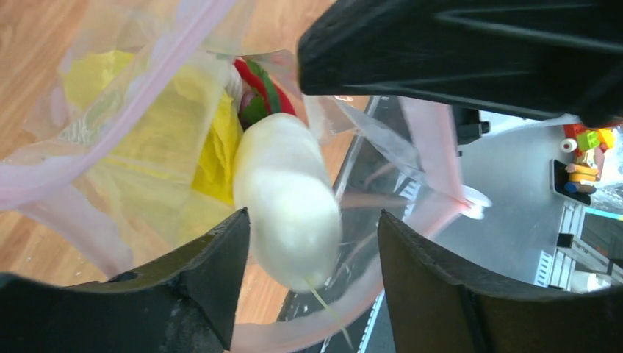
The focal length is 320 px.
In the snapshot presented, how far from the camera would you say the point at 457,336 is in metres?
0.067

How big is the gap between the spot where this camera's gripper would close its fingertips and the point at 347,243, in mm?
285

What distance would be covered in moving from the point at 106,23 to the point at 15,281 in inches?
14.77

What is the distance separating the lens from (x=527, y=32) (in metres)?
0.075

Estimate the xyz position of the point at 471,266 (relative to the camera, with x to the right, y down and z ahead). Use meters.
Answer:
(0.042, 0.024, 0.086)

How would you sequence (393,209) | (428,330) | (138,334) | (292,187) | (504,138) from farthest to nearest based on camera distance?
(504,138) → (393,209) → (292,187) → (428,330) → (138,334)

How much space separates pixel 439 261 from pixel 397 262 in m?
0.026

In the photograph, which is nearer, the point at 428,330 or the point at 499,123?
the point at 428,330

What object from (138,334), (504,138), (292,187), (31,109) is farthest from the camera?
(504,138)

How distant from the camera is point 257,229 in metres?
0.160

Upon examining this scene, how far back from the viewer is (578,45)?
0.075m

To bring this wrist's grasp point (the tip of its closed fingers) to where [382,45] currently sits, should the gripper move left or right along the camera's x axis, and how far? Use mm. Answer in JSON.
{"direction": "right", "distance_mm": 17}

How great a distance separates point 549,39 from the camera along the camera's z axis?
0.075 meters

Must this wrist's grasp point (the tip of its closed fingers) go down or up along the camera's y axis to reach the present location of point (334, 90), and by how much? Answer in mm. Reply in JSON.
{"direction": "up", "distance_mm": 41}

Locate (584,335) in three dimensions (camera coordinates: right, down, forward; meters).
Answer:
(0.034, 0.020, 0.040)

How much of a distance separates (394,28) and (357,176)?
0.368m

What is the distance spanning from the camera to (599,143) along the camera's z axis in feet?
2.103

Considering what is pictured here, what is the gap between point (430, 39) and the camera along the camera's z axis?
75 millimetres

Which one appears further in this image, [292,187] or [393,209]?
[393,209]

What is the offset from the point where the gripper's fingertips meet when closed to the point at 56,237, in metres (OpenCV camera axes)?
(-0.241, 0.037, 0.143)

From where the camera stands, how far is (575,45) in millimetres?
75

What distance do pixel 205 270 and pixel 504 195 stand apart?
61.4cm

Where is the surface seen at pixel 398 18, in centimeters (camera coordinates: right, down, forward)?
(1.8, -3.5, 7.0)

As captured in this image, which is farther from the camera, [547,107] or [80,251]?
[80,251]

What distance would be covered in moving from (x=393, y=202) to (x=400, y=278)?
0.360 meters

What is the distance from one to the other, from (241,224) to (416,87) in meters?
0.082

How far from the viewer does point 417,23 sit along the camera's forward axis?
7.1cm
